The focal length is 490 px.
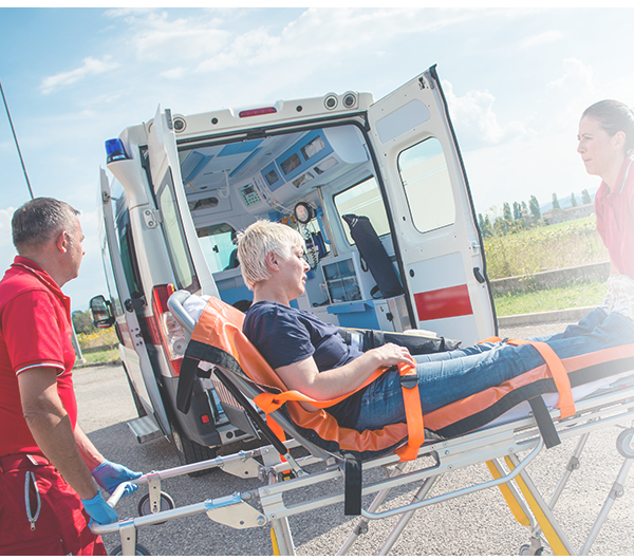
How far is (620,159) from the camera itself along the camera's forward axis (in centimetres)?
229

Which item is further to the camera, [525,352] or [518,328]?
[518,328]

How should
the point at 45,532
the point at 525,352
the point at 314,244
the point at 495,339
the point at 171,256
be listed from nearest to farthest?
the point at 45,532 → the point at 525,352 → the point at 495,339 → the point at 171,256 → the point at 314,244

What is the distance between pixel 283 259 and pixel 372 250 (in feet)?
10.5

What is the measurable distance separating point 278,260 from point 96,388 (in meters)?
9.17

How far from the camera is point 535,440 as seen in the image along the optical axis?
6.40 feet

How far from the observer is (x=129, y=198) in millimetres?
3637

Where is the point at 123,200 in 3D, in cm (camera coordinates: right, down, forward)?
(-172, -71, 435)

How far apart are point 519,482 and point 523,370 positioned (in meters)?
0.47

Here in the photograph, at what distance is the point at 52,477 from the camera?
1788 millimetres

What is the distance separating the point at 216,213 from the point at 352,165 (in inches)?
110

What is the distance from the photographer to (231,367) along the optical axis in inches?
73.4

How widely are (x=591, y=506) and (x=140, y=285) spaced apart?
3.56 meters

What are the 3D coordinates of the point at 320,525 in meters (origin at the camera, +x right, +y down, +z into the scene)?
(0.02, 1.44, 2.89)

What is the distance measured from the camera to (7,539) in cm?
168

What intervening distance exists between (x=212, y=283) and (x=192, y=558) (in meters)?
1.87

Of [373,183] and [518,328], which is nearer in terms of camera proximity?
[373,183]

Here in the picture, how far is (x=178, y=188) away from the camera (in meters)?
3.15

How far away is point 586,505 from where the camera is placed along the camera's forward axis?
8.54 feet

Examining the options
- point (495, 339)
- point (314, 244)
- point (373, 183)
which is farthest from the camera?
point (314, 244)

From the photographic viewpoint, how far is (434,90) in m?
3.61

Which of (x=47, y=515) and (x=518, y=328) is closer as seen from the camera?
(x=47, y=515)

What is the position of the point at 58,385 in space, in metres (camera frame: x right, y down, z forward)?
(-0.97, 0.39, 1.85)
